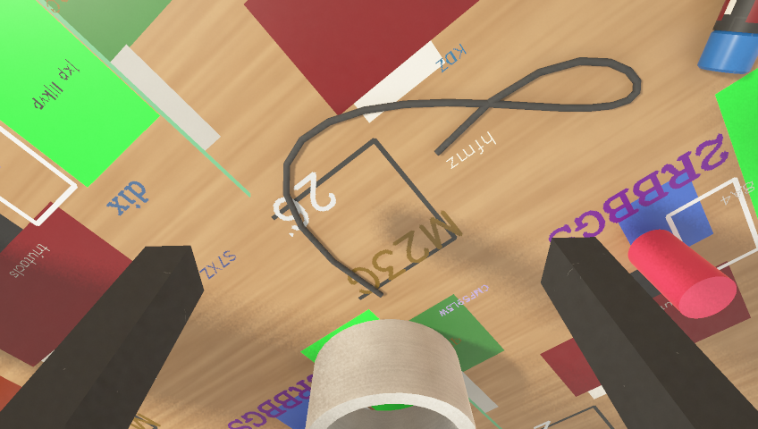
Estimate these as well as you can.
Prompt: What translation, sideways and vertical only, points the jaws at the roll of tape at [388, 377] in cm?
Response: Move 1 centimetre right and 9 centimetres down to align with the roll of tape.

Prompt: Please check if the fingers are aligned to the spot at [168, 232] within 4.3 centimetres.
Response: Nope.

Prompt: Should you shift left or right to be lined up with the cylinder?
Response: Right, I think.

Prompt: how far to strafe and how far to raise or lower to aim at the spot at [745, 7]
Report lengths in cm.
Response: 13 centimetres right and 6 centimetres up in the end effector's frame.

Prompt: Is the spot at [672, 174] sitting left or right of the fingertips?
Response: right

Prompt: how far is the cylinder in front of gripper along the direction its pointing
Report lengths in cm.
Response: The cylinder is 4 centimetres ahead.

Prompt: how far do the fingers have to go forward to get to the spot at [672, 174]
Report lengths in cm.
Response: 7 centimetres.

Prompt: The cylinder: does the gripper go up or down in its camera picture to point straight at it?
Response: It has to go down to point at the cylinder.

